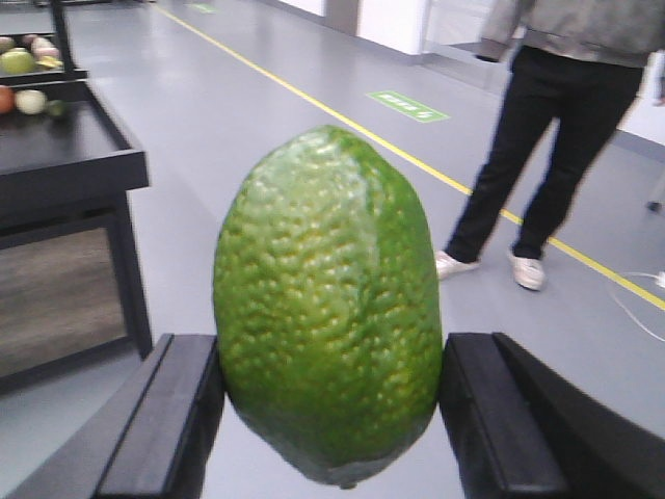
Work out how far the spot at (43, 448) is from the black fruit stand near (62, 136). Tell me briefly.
Roughly 0.85 m in a straight line.
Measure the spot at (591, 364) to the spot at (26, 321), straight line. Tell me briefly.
~1.76 m
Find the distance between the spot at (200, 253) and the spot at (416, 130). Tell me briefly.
Just about 2.01 m.
